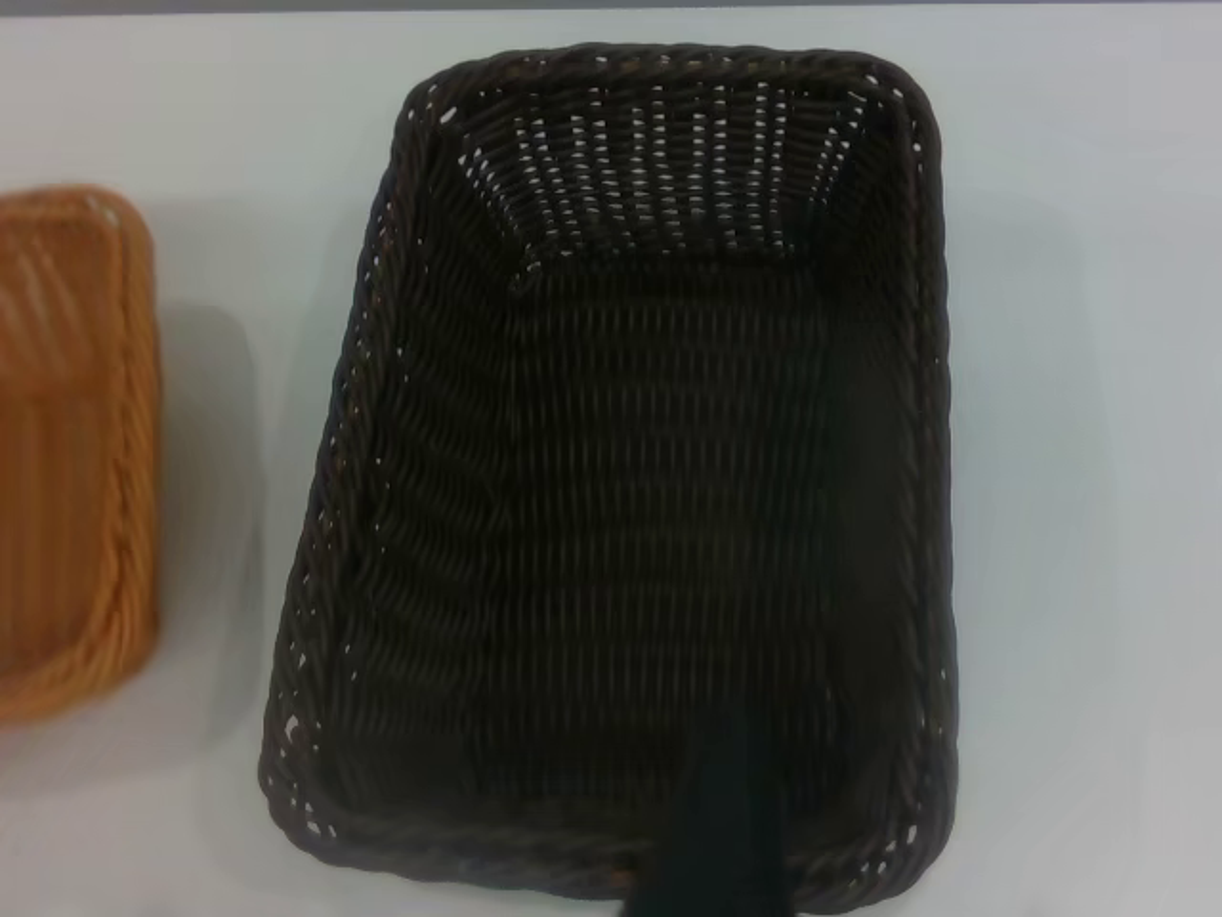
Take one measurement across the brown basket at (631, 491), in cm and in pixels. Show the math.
Physical size ≈ 19.8 cm
Edges: (322, 450), (947, 489)
Apparent size = sqrt((947 - 322)^2 + (489 - 450)^2) = 626 px
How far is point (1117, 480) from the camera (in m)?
0.459
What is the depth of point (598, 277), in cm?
50.0
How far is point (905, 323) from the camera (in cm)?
38.2
